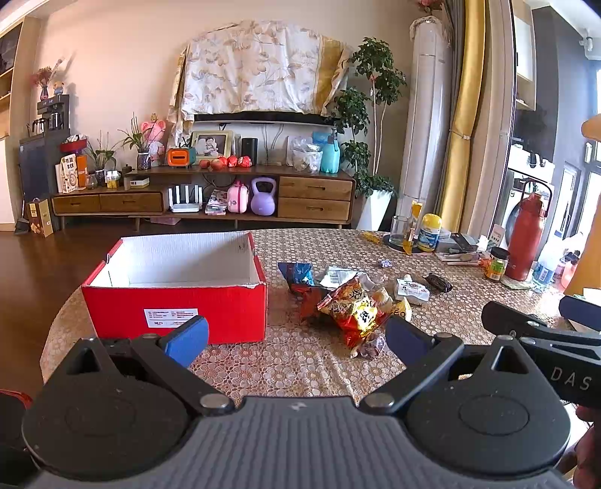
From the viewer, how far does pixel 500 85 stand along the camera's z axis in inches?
48.97

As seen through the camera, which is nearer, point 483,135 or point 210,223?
point 483,135

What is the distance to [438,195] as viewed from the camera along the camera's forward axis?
1814 mm

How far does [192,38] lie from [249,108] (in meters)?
0.820

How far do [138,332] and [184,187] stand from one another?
181.7 centimetres

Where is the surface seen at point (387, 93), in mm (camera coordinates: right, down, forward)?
(636, -1108, 1690)

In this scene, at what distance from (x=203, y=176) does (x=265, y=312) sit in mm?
1803

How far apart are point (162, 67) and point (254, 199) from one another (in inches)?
53.38

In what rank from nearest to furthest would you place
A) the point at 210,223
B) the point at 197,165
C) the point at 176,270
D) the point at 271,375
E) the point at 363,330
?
1. the point at 271,375
2. the point at 363,330
3. the point at 176,270
4. the point at 197,165
5. the point at 210,223

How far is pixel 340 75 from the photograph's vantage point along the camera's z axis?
5.657 ft

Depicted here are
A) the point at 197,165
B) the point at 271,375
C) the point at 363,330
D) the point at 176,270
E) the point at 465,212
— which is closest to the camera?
the point at 271,375

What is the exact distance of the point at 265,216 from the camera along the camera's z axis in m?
1.961

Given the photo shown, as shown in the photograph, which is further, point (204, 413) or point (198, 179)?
point (198, 179)

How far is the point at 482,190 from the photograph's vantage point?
62.11 inches

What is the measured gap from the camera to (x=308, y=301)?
470mm

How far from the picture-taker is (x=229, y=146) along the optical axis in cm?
201.5

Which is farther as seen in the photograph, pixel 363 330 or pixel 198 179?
pixel 198 179

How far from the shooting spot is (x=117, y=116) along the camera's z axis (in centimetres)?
182.0

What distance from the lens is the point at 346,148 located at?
2.005 m

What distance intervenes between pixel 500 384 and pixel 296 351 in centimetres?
38.6

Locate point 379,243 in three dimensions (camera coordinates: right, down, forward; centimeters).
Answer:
(24.9, -2.4, 83.7)

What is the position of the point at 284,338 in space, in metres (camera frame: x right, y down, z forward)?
(-0.021, 0.143, 0.443)

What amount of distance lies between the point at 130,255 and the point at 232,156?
1.583m
